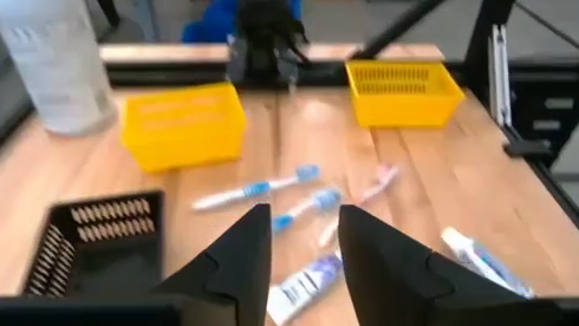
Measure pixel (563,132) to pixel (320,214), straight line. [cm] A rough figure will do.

55

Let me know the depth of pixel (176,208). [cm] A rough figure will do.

44

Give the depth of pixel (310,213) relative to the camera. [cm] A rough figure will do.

44

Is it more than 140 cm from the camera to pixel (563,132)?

no

